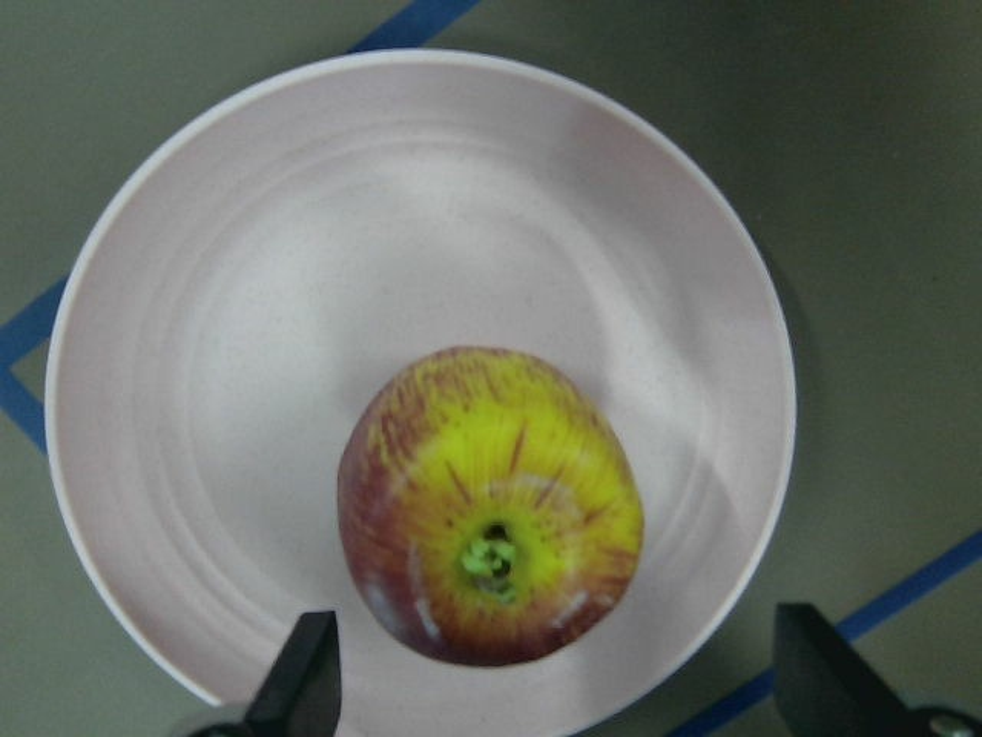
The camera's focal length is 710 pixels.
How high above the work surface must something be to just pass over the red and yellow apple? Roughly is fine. It reaches 3 inches.
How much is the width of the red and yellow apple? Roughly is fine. Around 3 inches, I'd say.
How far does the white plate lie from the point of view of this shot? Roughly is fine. Around 8 inches.
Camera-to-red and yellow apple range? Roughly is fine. Its depth is about 6 inches.
